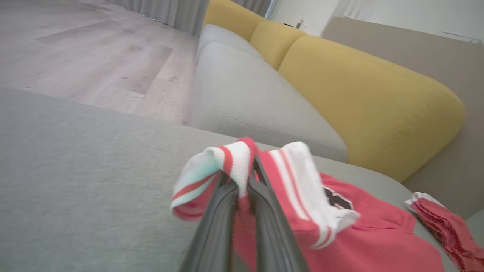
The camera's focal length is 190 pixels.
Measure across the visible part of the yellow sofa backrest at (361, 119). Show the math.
Actual size: about 42.8 cm
Edge pixels: (348, 153), (385, 60)
Apparent size = sqrt((385 - 348)^2 + (153 - 60)^2) = 100 px
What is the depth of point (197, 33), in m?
3.03
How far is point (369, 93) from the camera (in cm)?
72.9
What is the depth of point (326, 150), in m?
0.64
